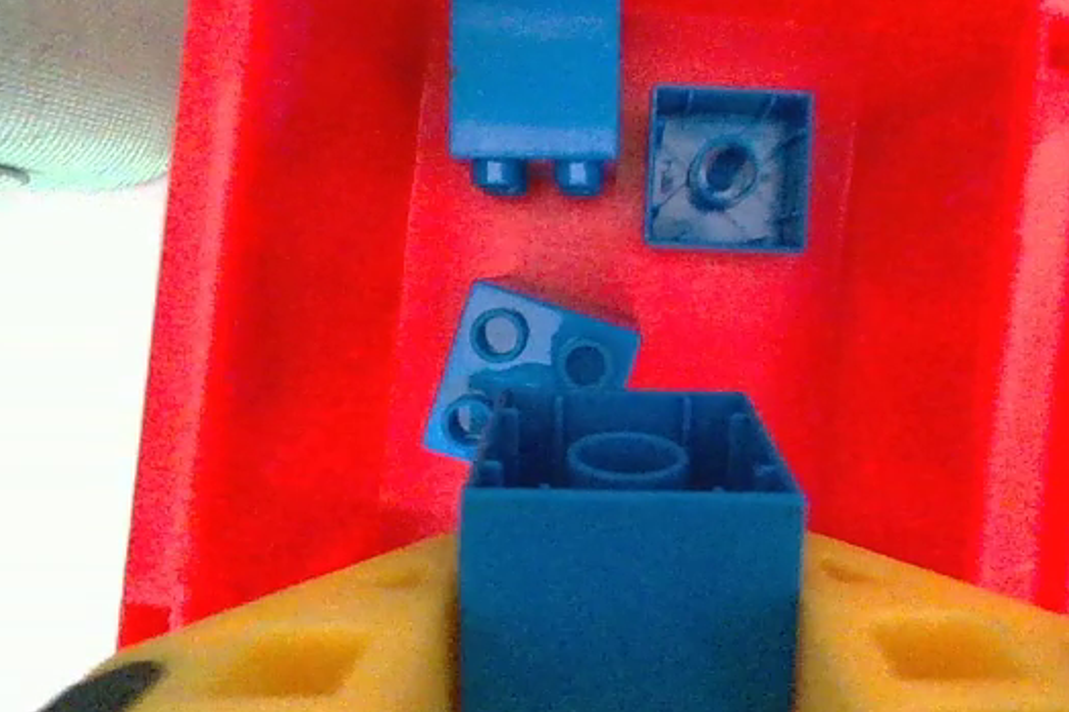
Query: If a cord tied at the lens exactly reached the blue lego @ (633, 533), would it be too short for the blue brick @ (727, 149)?
Result: yes
Query: Gust hitting the red tray @ (1004, 353) on its outward-facing side: would it move left or right in the photo?
Result: left
